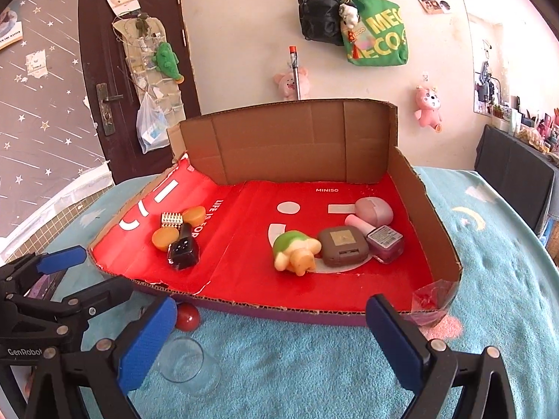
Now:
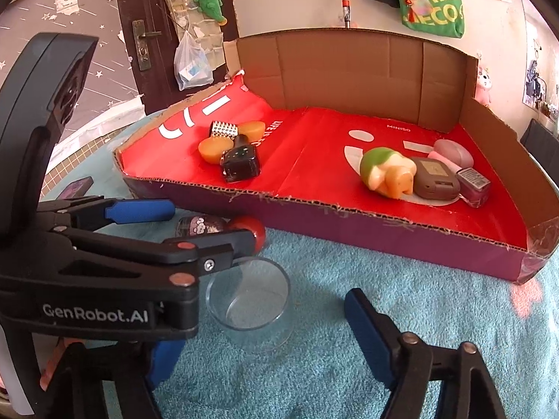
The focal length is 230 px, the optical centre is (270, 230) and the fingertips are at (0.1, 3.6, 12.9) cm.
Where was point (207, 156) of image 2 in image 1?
[159, 247]
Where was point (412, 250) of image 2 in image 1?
[306, 321]
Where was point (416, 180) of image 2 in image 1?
[322, 255]
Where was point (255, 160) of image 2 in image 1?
[193, 252]
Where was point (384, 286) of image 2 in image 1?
[285, 349]
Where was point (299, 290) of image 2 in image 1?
[223, 354]
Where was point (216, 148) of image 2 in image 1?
[165, 239]
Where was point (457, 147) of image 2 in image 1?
[375, 204]
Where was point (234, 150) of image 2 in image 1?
[178, 242]
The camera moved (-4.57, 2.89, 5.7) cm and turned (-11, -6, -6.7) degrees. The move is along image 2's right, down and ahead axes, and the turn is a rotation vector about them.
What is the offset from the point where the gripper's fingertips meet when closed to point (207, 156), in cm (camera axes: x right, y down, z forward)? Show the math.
In image 1: (159, 247)
Lens distortion: too large to triangulate
Depth ≈ 21.7 cm
Right of the camera ≈ -6.3 cm
Down from the camera ≈ -7.5 cm
Offset = (right, down, depth) - fingertips = (-6.3, -7.5, 21.7) - (0.1, 3.6, 12.9) = (-6.4, -11.1, 8.8) cm
Between the fingers? no
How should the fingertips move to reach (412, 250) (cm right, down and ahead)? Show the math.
In image 1: (306, 321)
Lens distortion: too large to triangulate
Depth ≈ 11.8 cm
Right of the camera ≈ 8.5 cm
Down from the camera ≈ 1.2 cm
Offset = (right, down, depth) - fingertips = (8.5, 1.2, 11.8) - (0.1, 3.6, 12.9) = (8.4, -2.4, -1.1) cm
Between the fingers? no
